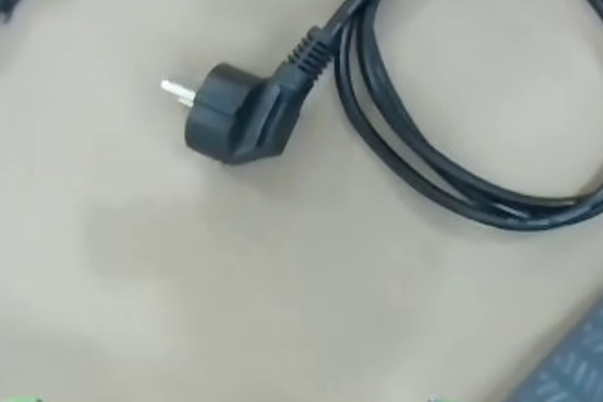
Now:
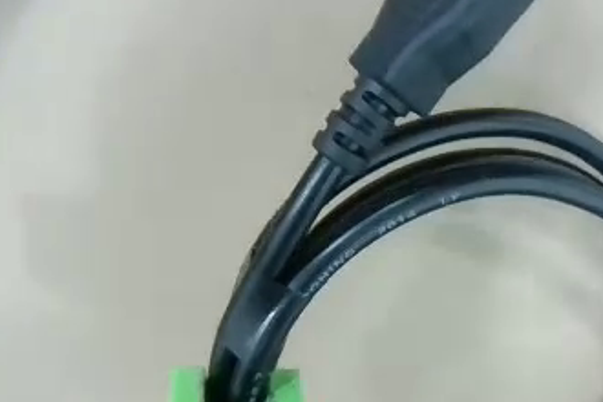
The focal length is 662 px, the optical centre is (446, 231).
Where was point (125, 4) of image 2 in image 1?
out of view
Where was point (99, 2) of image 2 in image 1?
out of view
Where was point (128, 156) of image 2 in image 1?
out of view
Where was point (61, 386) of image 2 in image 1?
[191, 34]
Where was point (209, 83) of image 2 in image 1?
out of view
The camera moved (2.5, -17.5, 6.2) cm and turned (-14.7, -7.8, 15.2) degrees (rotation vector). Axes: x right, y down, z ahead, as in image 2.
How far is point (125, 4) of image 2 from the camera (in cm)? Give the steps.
Match in image 1: out of view, so can't triangulate
Depth by eye ≈ 15.1 cm
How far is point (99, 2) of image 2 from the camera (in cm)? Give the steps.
Match in image 1: out of view, so can't triangulate
Depth by eye ≈ 14.9 cm
